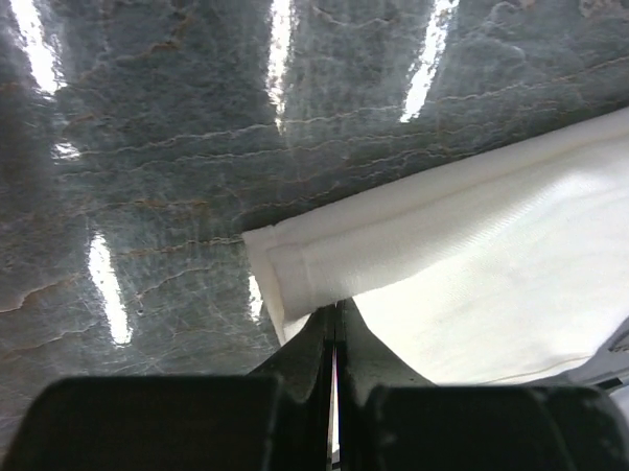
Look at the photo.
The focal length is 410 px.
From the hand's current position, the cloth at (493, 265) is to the right.
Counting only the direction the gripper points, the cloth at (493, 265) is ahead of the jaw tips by 36 mm.
